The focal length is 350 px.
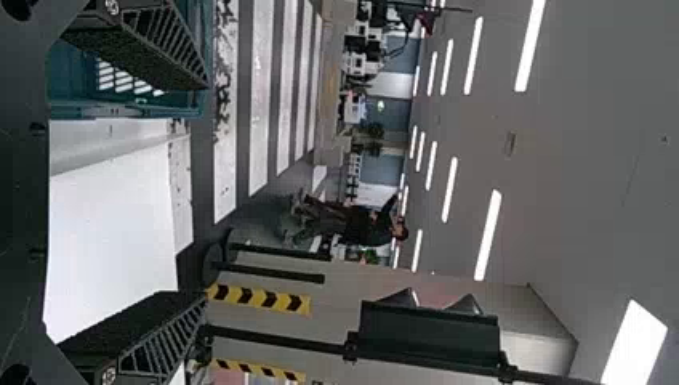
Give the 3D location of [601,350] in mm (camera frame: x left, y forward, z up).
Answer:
(-1649, 2168, -1007)

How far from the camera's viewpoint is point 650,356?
1.809 meters

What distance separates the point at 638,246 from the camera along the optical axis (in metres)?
1.970

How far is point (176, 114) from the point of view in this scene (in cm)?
40.2

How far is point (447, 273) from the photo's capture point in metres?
6.056

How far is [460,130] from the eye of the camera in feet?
20.864

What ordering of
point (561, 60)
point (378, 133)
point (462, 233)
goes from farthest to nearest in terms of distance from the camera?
point (378, 133) > point (462, 233) > point (561, 60)

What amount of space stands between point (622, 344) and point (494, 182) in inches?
103.04

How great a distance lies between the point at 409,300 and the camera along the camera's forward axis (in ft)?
6.483

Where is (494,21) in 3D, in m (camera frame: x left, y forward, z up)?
(-2.305, 5.147, 2.527)

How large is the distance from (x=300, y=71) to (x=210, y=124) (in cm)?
271.2

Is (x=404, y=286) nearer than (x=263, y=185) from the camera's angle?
Yes

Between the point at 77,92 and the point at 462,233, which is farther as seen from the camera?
the point at 462,233

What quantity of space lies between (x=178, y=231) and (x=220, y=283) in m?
0.746

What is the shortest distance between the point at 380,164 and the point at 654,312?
10875 mm

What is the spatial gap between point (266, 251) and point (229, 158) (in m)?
0.844

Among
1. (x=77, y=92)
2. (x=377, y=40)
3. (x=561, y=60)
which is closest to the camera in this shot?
(x=77, y=92)

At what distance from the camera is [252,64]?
3.050m

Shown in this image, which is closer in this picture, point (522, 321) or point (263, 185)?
point (522, 321)

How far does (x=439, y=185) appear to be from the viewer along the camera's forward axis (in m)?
7.614

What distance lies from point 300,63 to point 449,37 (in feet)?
17.204

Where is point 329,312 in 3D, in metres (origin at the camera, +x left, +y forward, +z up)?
(0.080, 2.610, -0.912)

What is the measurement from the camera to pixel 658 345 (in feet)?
5.798
